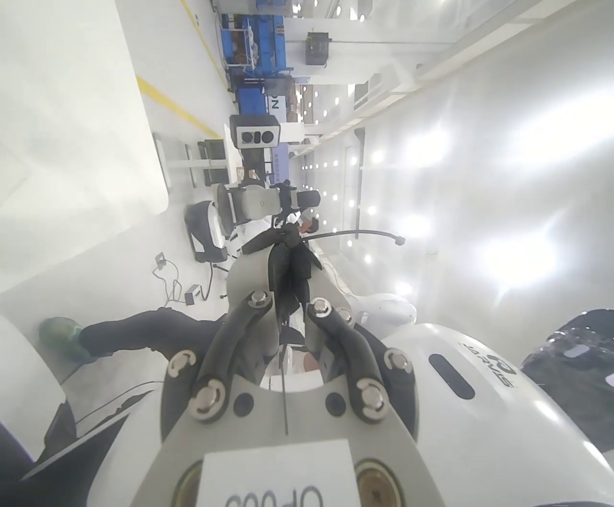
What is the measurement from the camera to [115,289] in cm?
123.2

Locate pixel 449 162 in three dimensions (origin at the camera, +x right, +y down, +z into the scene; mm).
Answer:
(2990, -1725, 4157)

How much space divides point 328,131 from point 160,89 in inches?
211.84

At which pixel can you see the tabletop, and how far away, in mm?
[72,120], 322 mm

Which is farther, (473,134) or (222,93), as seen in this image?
(222,93)

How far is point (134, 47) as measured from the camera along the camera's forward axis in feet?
5.290

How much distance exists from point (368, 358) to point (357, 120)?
22.821ft

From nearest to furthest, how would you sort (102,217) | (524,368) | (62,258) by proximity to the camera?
(62,258), (102,217), (524,368)

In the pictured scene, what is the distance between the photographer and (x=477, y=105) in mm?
3631

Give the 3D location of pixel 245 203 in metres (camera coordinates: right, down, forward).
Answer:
(-0.068, -0.066, 0.292)

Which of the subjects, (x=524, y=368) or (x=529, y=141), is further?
(x=529, y=141)

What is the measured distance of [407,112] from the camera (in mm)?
4869

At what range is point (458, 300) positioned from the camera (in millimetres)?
4149

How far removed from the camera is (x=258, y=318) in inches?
3.41

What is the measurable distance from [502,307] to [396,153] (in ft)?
12.395

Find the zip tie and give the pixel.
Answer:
[355, 233]

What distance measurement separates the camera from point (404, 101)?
16.141 ft

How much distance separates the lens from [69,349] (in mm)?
875

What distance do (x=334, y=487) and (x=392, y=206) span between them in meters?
5.934
